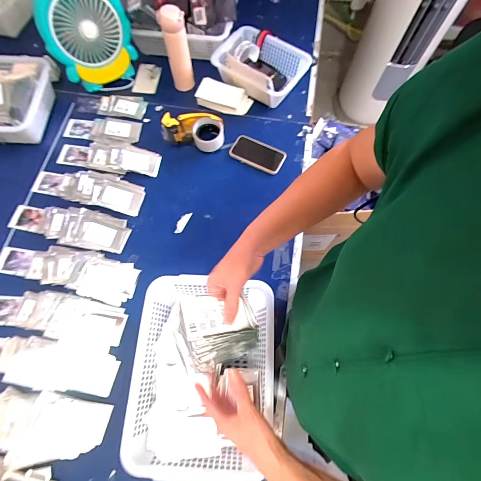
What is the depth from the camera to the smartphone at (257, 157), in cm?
83.8
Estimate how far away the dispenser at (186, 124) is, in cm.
82.9
